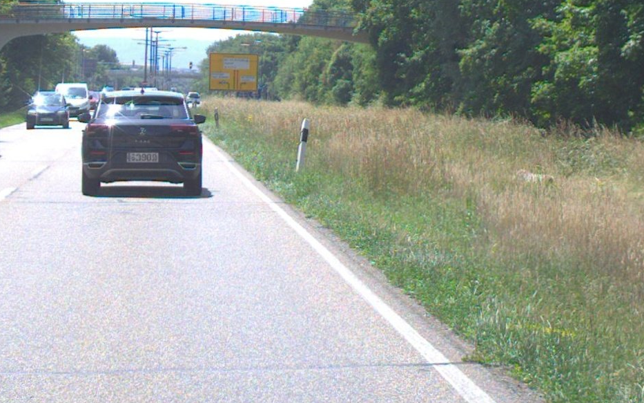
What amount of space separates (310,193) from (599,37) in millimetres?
37572

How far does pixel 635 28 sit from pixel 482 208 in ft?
95.1

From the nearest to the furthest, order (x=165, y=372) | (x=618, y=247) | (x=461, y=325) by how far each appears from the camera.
1. (x=165, y=372)
2. (x=461, y=325)
3. (x=618, y=247)

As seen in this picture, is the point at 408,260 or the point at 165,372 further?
the point at 408,260

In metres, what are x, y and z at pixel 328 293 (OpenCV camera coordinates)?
(0.05, 0.69, 18.02)

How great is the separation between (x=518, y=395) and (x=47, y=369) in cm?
265

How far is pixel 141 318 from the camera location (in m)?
15.9

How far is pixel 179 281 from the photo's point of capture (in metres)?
18.9

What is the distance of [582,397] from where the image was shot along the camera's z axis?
11495 millimetres

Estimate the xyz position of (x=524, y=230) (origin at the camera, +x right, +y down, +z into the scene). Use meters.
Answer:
(2.00, 0.28, 23.54)

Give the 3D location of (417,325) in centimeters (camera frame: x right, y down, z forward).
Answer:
(62, 81, 1555)

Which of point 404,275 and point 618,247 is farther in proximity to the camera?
point 618,247

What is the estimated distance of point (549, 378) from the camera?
12.8 meters

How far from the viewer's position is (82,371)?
42.4ft

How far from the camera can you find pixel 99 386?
481 inches

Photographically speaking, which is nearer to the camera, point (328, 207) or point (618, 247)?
point (618, 247)

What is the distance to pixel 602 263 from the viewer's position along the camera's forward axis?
21.5 m

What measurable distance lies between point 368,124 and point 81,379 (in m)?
35.4

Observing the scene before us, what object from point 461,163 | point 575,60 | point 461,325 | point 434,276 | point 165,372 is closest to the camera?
point 165,372

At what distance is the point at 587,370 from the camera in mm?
12205

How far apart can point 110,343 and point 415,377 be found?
2.35 meters

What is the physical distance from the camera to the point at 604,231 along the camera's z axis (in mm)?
22962

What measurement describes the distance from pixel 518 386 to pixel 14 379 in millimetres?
2650
